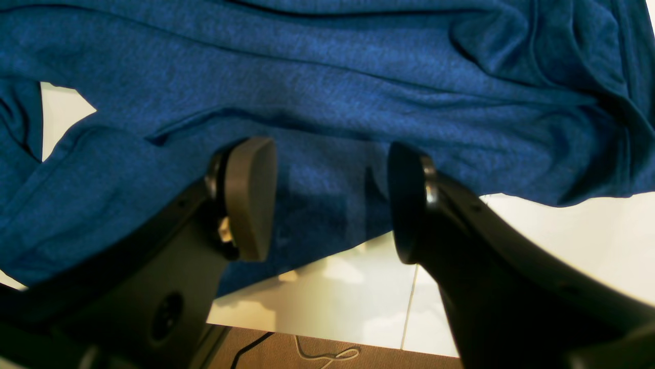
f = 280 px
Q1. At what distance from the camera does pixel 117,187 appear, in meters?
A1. 0.18

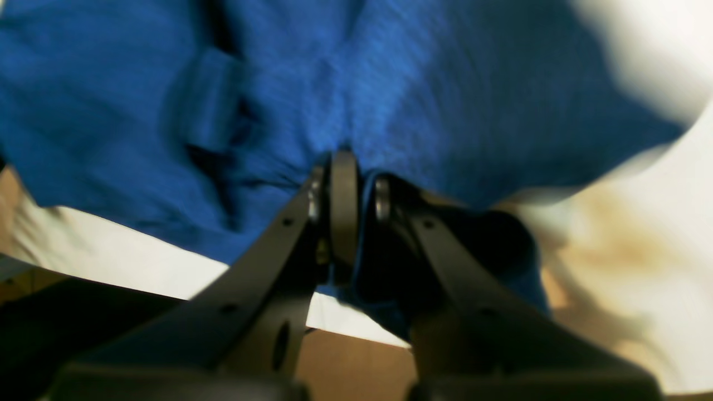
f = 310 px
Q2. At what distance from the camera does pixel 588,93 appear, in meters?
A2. 0.10

